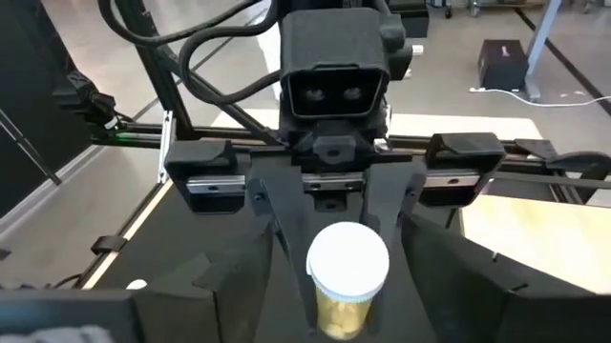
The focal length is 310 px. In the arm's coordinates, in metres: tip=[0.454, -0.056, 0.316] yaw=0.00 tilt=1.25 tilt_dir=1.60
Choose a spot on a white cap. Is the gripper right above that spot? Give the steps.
White cap: pixel (348, 260)
Going straight down, the gripper lands at: (336, 230)
Gap right in the image: about 0.003 m
Gap up in the image: about -0.011 m
Image right, in the arm's axes = (cos(yaw), sin(yaw)) = (cos(0.00), sin(0.00)) = (1.000, 0.000)
Image up, in the arm's axes = (-sin(yaw), cos(yaw)) = (0.000, 1.000)
Move = gap right * image right + gap up * image up = 0.003 * (1.000, 0.000) + (-0.011) * (0.000, 1.000) = (0.003, -0.011) m
Target = tip + move = (0.454, -0.056) + (0.003, -0.011) = (0.457, -0.067) m
Length of the move = sqrt(0.003^2 + (-0.011)^2) = 0.011 m
Lined up (within 0.02 m)? 0.011 < 0.02, so yes
